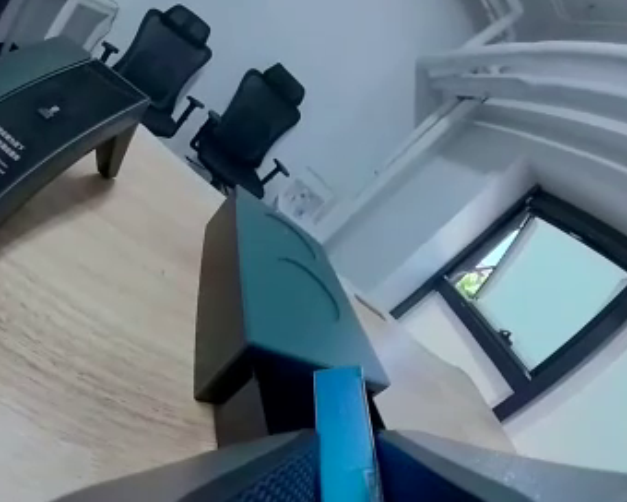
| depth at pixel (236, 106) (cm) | 188.6 |
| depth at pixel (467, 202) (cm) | 150.1 |
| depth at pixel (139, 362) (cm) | 16.2 |
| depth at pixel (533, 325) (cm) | 125.7 |
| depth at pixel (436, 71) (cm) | 199.5 |
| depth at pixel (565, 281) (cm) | 119.5 |
